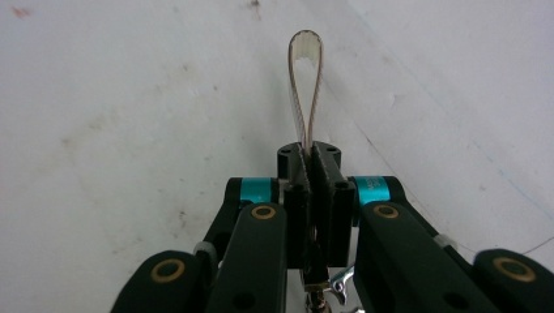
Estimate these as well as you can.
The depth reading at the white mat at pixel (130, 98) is 0.144 m.
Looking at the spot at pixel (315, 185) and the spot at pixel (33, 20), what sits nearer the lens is the spot at pixel (315, 185).
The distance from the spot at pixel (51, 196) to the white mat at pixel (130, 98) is 0.060 m.
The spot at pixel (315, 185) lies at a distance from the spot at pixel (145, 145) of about 0.089 m.
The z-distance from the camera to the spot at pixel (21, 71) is 0.155 m.
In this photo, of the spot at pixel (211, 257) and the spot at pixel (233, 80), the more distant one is the spot at pixel (233, 80).
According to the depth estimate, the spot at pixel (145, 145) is 0.137 m from the camera.
